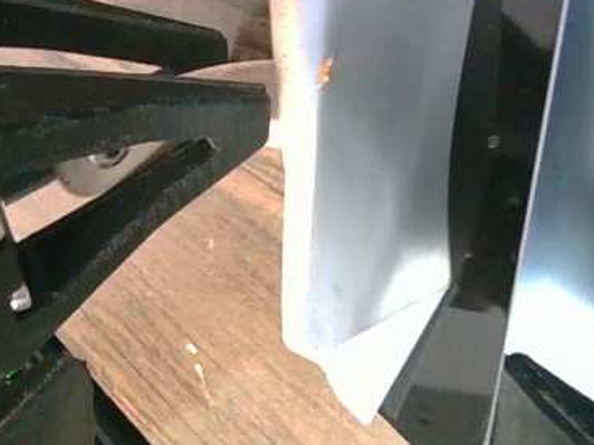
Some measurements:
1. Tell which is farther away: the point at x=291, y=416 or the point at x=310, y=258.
The point at x=291, y=416.
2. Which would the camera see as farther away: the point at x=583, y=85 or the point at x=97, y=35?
The point at x=97, y=35.
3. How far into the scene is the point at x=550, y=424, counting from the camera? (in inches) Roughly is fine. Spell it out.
Three inches.
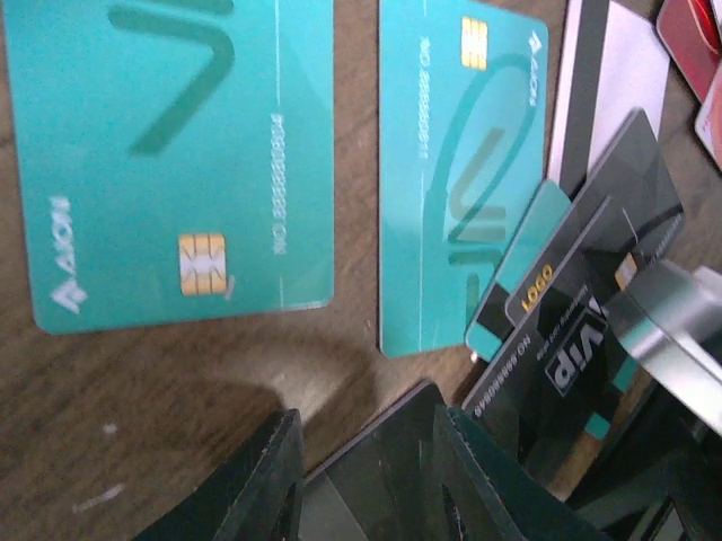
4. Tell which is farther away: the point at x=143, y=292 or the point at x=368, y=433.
The point at x=368, y=433.
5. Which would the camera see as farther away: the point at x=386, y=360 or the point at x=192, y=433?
The point at x=386, y=360.
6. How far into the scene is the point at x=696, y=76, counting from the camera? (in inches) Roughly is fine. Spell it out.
Six inches.
